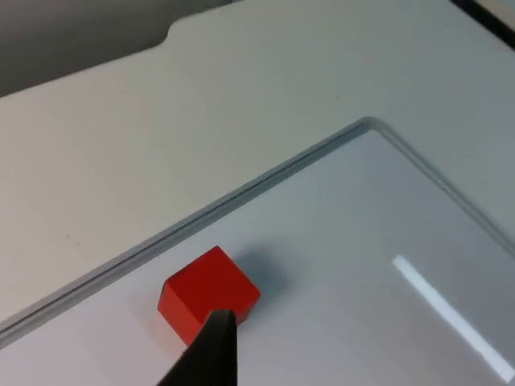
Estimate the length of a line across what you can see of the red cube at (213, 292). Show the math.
True span ≈ 6.6 cm
Edges: (172, 326), (240, 271)
Apparent span = √((240 - 172)² + (326 - 271)²) = 87 px
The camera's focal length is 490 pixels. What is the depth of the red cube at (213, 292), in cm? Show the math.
Distance = focal length × true span / apparent span = 490 × 6.6 / 87 = 37.2 cm
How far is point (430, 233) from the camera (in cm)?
50.2
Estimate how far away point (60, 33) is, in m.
0.532
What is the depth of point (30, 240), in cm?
39.2
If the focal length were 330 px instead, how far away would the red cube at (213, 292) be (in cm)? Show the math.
Distance = focal length × true span / apparent span = 330 × 6.6 / 87 = 25.0 cm
